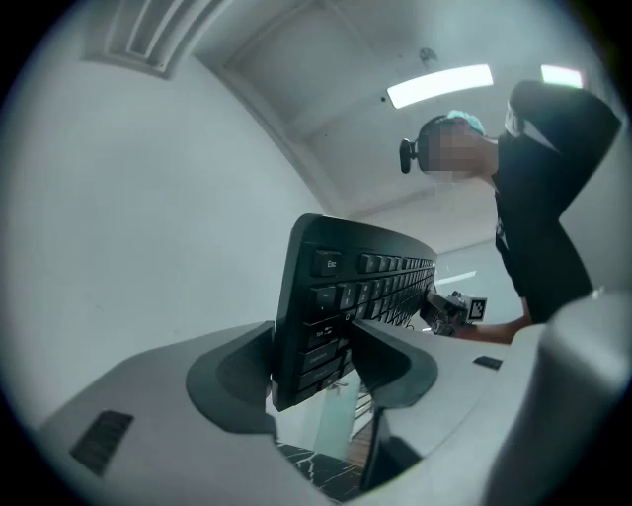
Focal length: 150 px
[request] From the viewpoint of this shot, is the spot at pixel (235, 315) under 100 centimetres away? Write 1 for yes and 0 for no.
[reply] 1
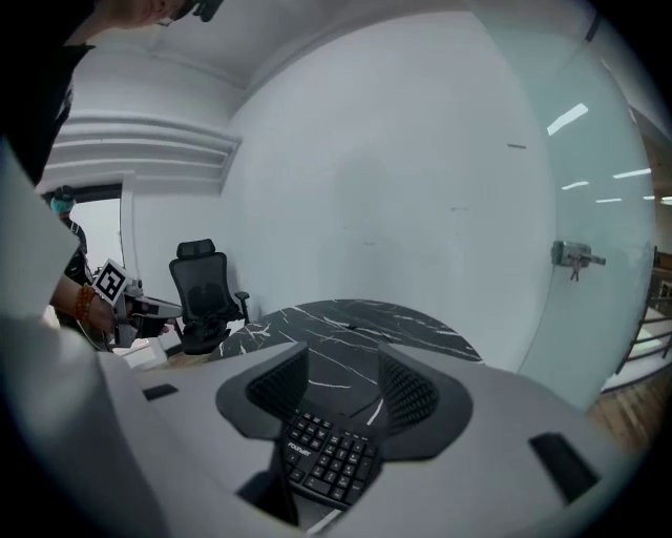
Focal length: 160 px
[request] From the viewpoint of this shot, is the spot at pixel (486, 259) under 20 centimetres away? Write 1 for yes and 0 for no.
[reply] 0
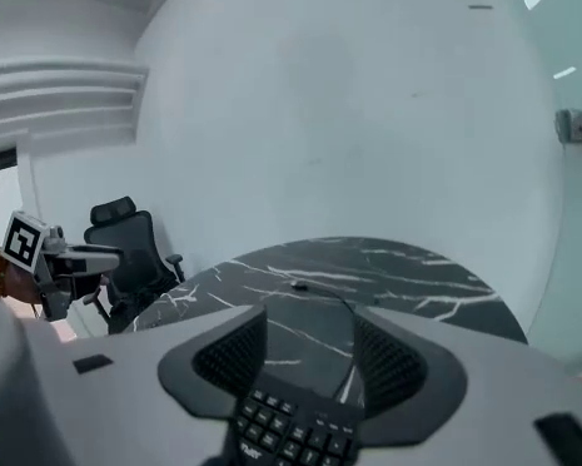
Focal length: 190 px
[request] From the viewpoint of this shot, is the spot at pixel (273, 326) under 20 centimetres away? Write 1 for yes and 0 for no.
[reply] 0
